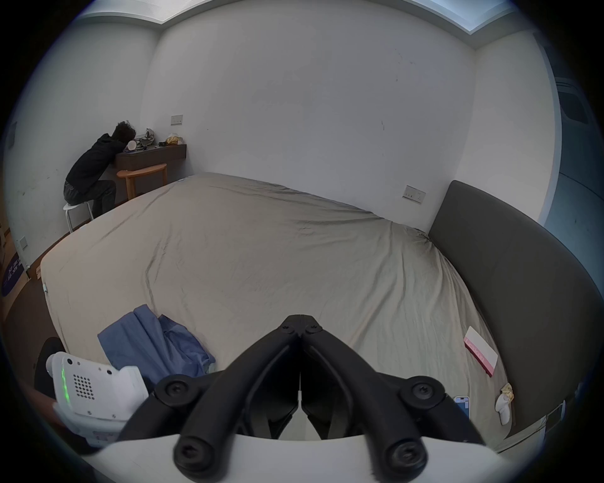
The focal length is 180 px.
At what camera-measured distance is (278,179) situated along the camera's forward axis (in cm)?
132.4

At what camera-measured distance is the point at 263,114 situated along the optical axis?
42.89 inches

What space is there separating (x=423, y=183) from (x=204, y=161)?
6.033 ft

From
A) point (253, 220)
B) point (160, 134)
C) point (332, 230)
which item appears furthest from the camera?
point (160, 134)

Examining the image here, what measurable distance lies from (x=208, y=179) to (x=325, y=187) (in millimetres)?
903

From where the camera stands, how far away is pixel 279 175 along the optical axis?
1306mm

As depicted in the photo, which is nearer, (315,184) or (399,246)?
(399,246)

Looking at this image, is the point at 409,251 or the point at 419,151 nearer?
the point at 409,251

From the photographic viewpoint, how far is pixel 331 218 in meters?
1.01

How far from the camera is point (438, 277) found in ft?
2.37

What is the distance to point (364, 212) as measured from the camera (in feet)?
4.11

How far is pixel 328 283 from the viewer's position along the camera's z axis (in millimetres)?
562

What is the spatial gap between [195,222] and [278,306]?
1.744 feet

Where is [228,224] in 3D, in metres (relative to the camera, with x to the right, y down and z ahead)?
(-0.318, -0.073, 0.727)

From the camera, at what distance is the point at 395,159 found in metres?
1.07

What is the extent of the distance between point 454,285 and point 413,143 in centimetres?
97.6

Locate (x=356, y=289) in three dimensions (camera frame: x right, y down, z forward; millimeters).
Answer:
(181, 158, 560)

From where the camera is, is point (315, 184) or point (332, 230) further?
point (315, 184)

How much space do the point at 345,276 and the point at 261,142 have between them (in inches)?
45.45

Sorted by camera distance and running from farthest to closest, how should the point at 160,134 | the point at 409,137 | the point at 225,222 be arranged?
the point at 160,134
the point at 409,137
the point at 225,222

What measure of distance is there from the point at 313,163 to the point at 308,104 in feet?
1.46

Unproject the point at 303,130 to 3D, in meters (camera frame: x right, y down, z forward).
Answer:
(0.006, -0.789, 1.111)

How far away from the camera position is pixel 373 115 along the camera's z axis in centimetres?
95.9
